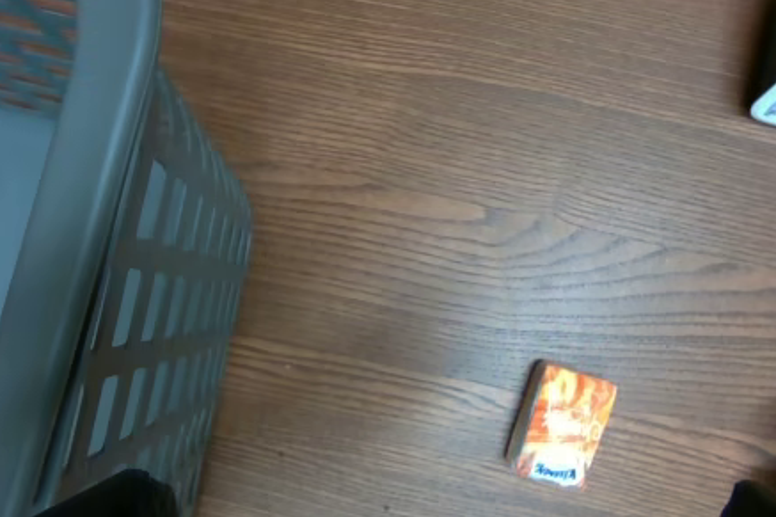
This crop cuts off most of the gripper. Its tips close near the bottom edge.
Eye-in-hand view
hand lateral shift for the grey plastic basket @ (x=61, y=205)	8cm left
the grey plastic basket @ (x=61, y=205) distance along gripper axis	4cm
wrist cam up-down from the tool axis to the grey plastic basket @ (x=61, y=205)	4cm up
